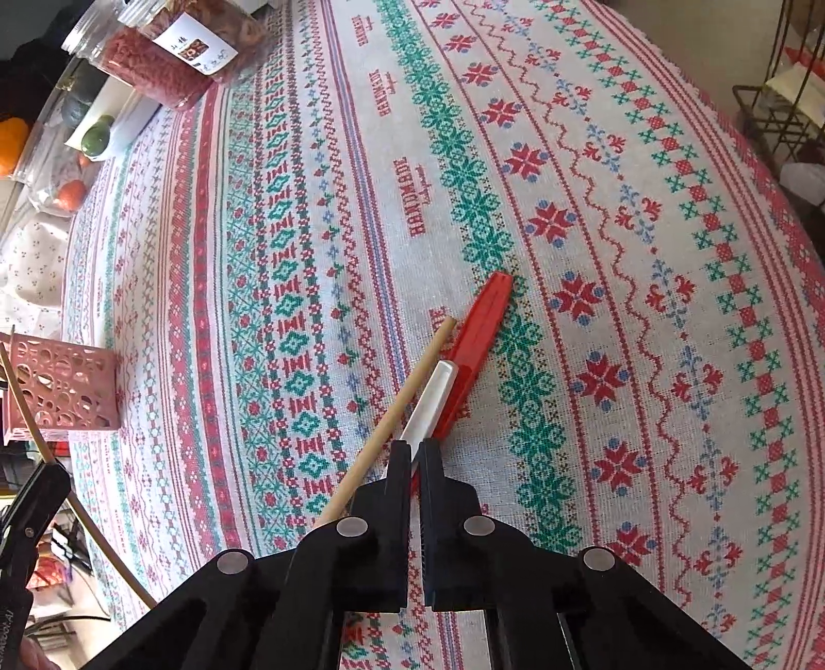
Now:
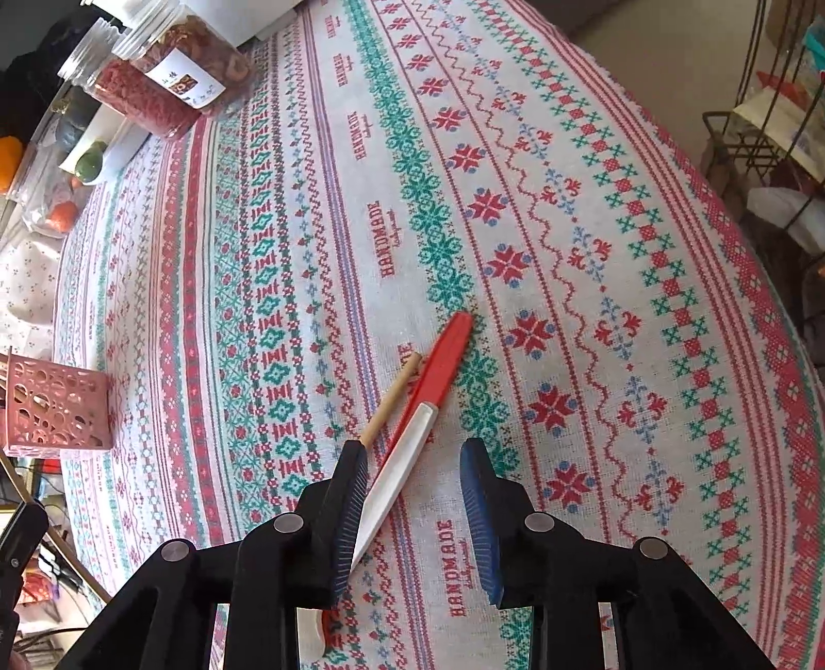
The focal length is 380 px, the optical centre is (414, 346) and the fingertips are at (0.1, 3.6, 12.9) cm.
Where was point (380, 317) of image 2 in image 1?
[410, 278]
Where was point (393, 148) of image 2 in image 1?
[420, 104]
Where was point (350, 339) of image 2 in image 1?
[376, 304]
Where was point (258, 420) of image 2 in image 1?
[273, 395]
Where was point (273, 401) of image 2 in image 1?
[290, 373]
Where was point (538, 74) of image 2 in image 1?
[571, 32]
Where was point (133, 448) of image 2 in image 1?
[141, 427]
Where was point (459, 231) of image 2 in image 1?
[495, 187]
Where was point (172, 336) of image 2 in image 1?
[181, 308]
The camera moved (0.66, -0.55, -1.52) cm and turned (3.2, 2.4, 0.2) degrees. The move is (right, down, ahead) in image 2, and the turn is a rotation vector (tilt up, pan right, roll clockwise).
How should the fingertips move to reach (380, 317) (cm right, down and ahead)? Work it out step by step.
Match in image 1: (410, 278)
Lens distortion: small
Corrected for the turn = (410, 278) rotated by (-3.2, -2.4, -0.2) degrees = (394, 300)
Disparity in y = 300 - 317 = -17 px
Pixels from centre = 300 - 346 = -46 px
Depth = (focal length * move down - pixels from centre * move ahead) / disparity = (380 * (-0.55) - (-46) * (-1.52)) / (-17) = (-209 - 69.92) / (-17) = -278.92 / (-17) = 16.4 cm
Right of the camera = (x - centre x) * depth / focal length = (380 - 414) * 16.4 / 380 = -1.5 cm
Down from the camera = (y - centre y) * depth / focal length = (317 - 346) * 16.4 / 380 = -1.3 cm
From the fingertips = (right, down, depth) - fingertips = (-1.5, -1.3, 16.4) - (0.1, 3.6, 12.9) = (-1.6, -4.9, 3.5) cm
Between the fingers? no
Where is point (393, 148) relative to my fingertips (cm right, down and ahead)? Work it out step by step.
Match in image 1: (420, 104)
Lens distortion: too large to triangulate
Depth ≈ 17.4 cm
Right of the camera ≈ -1.1 cm
Down from the camera ≈ -10.0 cm
From the fingertips = (right, down, depth) - fingertips = (-1.1, -10.0, 17.4) - (0.1, 3.6, 12.9) = (-1.2, -13.6, 4.5) cm
Between the fingers? no
